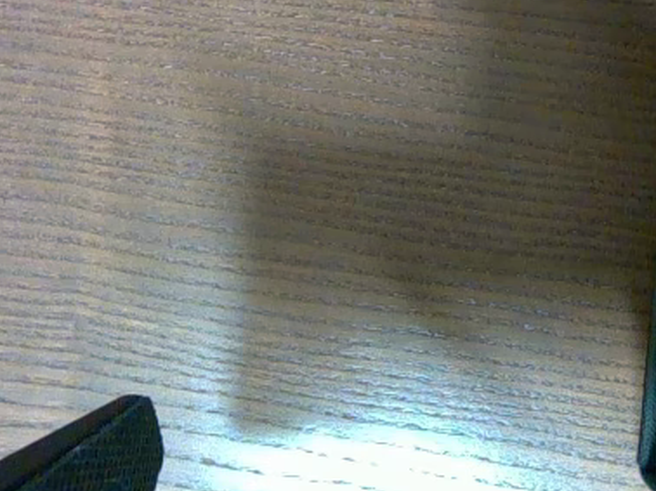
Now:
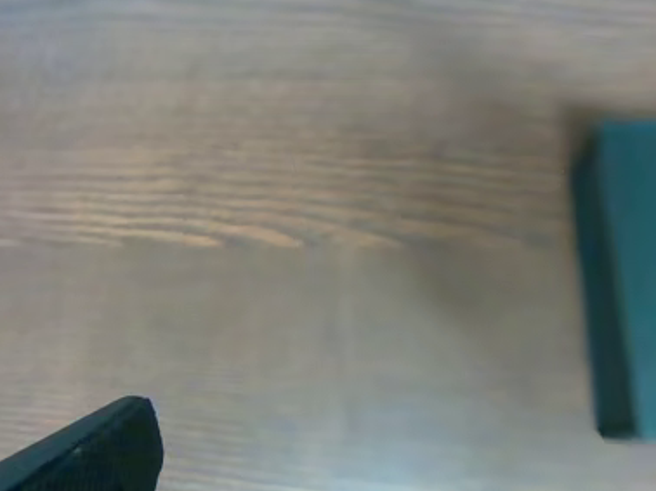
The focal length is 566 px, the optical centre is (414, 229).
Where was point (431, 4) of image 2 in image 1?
out of view
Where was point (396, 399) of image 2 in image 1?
[204, 346]
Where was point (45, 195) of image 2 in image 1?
out of view
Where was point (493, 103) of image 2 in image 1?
out of view
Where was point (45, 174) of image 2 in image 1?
out of view
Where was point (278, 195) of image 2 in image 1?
out of view
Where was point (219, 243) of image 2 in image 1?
out of view
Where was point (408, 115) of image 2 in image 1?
out of view
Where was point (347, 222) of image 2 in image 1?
out of view
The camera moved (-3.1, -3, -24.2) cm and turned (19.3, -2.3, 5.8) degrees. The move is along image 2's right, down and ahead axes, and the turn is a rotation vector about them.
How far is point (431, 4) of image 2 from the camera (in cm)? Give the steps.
In image 1: out of view, so can't triangulate
Estimated depth: about 47.7 cm
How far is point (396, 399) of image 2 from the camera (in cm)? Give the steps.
In image 1: (204, 346)
Lens distortion: small
With the camera's turn undone = (204, 346) rotated by (-19.3, 2.3, -5.8) degrees = (226, 589)
Disparity in y = 589 - 399 = 190 px
Pixels from centre = 589 - 229 = 360 px
Depth = (focal length * move down - pixels from centre * move ahead) / disparity = (566 * (-3) - 360 * (-24.2)) / 190 = (-1698 - (-8712)) / 190 = 7014 / 190 = 36.9 cm
